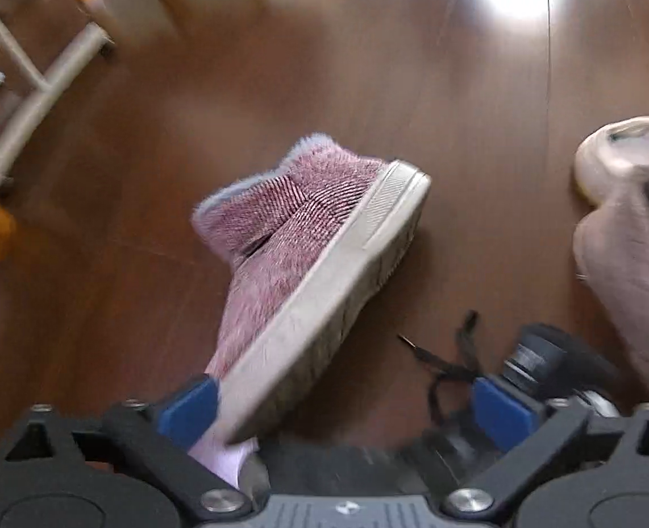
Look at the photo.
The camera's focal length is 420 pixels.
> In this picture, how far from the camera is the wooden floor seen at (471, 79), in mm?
387 millimeters
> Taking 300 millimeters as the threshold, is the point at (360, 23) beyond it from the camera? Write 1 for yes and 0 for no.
1
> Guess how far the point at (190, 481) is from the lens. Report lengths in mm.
63 millimeters
